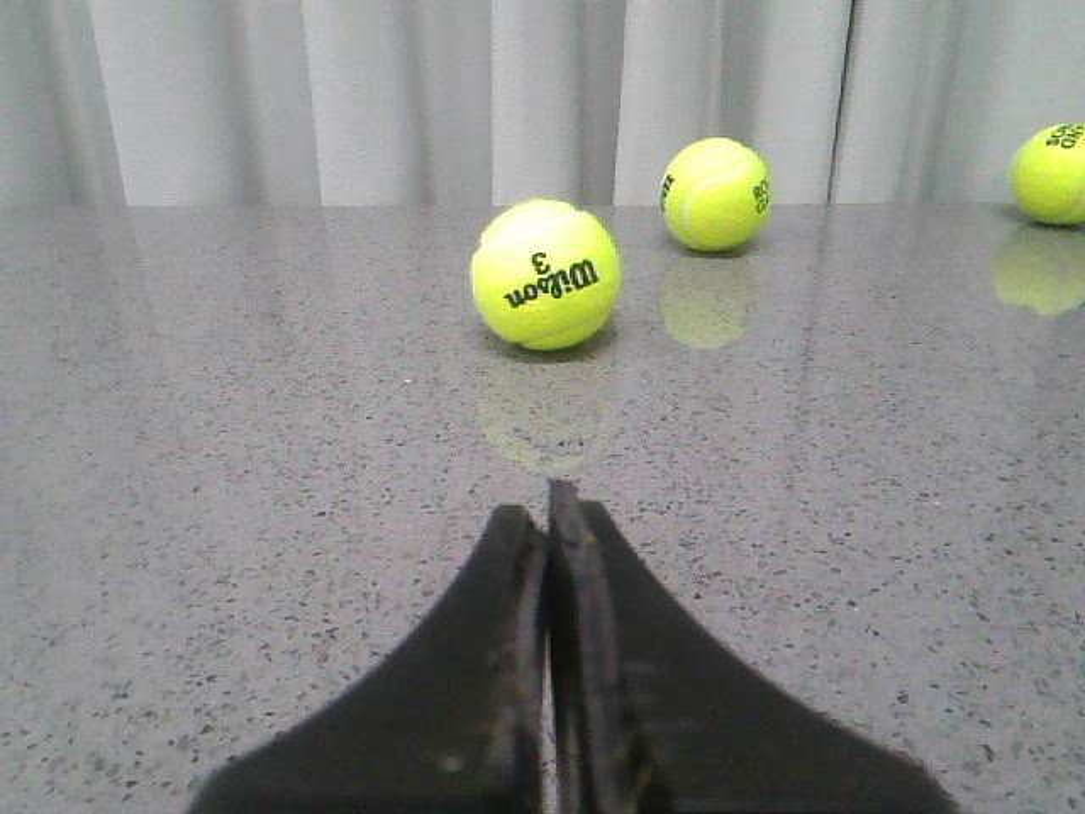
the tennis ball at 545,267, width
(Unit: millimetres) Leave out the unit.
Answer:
66
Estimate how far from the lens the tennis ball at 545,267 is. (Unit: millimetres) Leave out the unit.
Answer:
353
